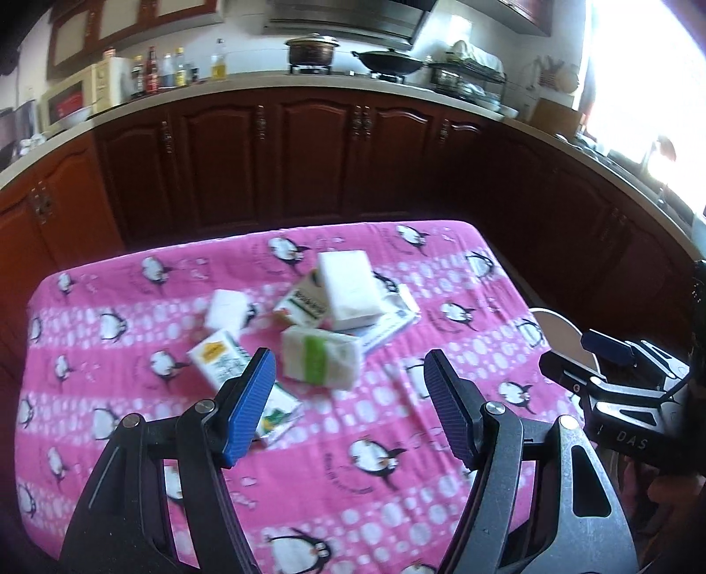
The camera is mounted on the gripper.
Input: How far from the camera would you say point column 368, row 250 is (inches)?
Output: 15.4 inches.
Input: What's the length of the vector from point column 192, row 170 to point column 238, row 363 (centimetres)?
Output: 106.7 centimetres.
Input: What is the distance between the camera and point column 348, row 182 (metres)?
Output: 1.220 metres.
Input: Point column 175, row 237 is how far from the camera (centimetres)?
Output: 112.3 centimetres.
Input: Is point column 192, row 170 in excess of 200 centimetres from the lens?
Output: No.
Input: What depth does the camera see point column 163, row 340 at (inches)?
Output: 11.0 inches.
